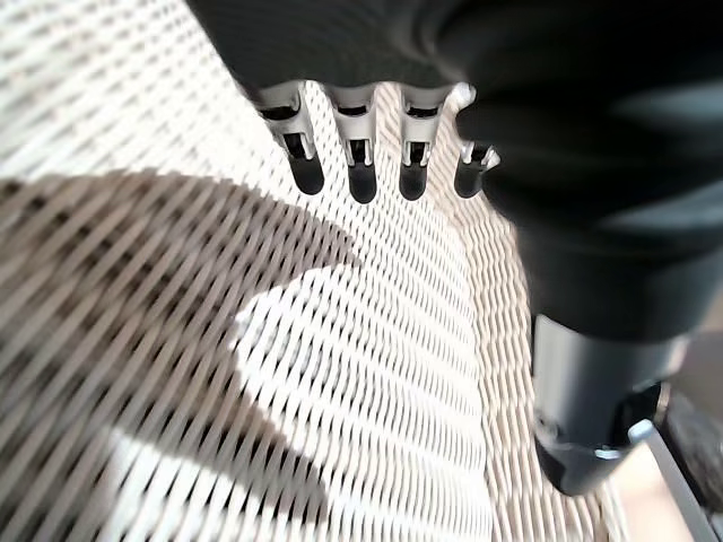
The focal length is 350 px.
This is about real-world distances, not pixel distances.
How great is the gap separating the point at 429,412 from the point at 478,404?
2.41 inches

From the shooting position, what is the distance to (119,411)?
9.7 cm

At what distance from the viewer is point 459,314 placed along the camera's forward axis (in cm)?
26.5

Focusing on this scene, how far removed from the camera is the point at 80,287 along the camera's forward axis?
10.0 centimetres

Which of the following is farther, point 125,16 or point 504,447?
point 504,447

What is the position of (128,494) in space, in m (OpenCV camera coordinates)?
(-0.063, 0.053, 0.092)

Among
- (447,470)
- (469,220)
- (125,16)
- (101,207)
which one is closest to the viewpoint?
(101,207)

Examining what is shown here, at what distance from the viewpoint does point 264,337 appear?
0.138 meters

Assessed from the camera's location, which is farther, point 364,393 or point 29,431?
point 364,393

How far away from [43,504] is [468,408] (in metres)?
0.205

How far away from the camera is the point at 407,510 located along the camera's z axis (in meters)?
0.159

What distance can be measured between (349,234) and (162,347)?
0.120 m

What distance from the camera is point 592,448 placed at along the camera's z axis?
0.256ft

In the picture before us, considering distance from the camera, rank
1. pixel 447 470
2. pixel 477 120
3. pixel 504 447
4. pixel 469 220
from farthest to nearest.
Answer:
pixel 469 220 → pixel 504 447 → pixel 447 470 → pixel 477 120

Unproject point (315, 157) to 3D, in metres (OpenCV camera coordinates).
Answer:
(-0.019, -0.048, 0.128)

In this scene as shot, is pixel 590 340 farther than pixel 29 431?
No

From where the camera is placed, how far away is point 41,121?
0.106 metres

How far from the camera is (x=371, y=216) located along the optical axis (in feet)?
0.754

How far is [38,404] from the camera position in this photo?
8.6 centimetres

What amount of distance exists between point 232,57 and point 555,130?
0.210 ft

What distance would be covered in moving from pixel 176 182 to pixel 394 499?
0.521 ft

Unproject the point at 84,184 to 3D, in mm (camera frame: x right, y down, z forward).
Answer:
(-88, -33, 109)
